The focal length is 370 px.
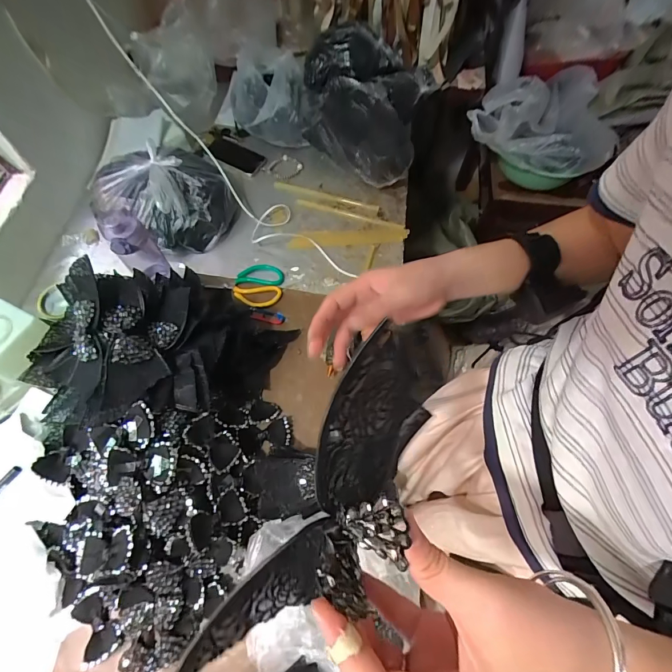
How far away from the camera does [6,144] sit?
0.724m

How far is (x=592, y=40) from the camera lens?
113.6 centimetres

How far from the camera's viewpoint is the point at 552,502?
0.348 m

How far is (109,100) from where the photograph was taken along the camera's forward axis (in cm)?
91.6

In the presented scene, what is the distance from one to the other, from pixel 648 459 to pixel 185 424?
1.790 ft

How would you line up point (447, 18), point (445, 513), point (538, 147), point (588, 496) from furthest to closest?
point (538, 147), point (447, 18), point (445, 513), point (588, 496)

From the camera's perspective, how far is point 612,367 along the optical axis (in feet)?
0.870

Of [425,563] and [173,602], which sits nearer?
[425,563]

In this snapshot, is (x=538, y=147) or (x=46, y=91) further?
(x=538, y=147)

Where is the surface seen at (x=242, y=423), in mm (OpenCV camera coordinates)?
(-166, 154, 657)

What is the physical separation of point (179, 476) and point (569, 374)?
52.3 centimetres

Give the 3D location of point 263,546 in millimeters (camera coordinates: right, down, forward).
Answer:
(-105, 302, 531)

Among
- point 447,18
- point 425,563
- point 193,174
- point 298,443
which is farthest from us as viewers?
point 447,18

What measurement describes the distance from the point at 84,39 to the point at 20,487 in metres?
0.865

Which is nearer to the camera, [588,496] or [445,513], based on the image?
[588,496]

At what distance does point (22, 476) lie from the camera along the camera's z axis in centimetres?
58.8

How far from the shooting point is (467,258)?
1.225 ft

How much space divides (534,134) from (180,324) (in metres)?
1.068

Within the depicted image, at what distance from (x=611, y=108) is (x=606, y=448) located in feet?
4.349

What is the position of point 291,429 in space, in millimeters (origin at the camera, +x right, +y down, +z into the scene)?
(-81, 171, 677)

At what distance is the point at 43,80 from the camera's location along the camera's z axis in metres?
0.813

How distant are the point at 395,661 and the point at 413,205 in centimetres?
159.1

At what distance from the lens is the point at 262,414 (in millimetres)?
673
